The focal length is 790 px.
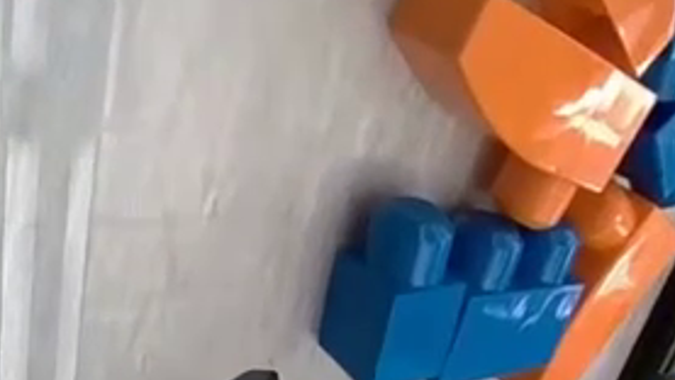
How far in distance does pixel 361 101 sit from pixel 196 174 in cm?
5.4

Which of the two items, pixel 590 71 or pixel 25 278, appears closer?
pixel 25 278

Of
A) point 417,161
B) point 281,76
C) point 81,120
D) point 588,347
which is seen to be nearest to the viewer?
point 81,120

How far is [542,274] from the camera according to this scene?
0.918ft

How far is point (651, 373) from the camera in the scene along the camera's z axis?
414mm

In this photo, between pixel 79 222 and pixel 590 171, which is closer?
pixel 79 222

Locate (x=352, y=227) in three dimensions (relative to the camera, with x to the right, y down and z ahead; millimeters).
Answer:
(5, 13, 256)

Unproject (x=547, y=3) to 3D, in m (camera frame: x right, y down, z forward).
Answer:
(0.066, -0.058, 0.253)

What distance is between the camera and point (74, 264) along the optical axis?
0.205m

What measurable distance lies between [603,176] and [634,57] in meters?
0.041

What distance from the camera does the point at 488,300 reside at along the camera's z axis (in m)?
0.263

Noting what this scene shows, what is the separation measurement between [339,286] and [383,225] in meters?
0.027

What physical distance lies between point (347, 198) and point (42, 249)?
0.091 m

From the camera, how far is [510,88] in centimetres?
22.3

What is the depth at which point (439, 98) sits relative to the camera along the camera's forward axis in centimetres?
24.0

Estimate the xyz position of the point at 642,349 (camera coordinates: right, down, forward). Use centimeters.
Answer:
(16.7, 8.7, 41.6)

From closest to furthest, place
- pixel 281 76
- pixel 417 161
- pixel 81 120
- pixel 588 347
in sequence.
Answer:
pixel 81 120 < pixel 281 76 < pixel 417 161 < pixel 588 347

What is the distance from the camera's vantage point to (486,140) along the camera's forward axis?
0.274 meters

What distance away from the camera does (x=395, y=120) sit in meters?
0.246

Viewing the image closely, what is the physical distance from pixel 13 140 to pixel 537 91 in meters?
0.138

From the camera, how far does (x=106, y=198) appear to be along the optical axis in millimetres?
202

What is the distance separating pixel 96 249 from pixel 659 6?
0.585 ft

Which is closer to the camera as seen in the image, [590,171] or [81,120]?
[81,120]
